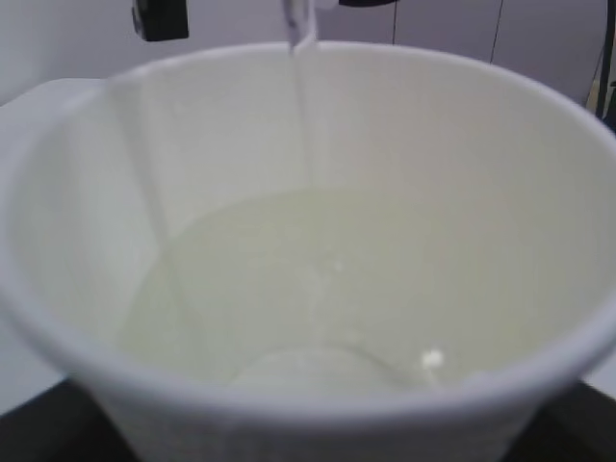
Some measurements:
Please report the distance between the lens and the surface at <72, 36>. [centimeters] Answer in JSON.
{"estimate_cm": 60.7}
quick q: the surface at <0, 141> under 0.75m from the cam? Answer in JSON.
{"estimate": true}
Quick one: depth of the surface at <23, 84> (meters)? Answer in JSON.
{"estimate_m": 0.593}
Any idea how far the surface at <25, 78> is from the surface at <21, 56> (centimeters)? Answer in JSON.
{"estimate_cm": 2.7}
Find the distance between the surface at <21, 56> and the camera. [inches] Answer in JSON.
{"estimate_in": 22.7}
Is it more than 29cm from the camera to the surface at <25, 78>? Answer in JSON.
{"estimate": true}
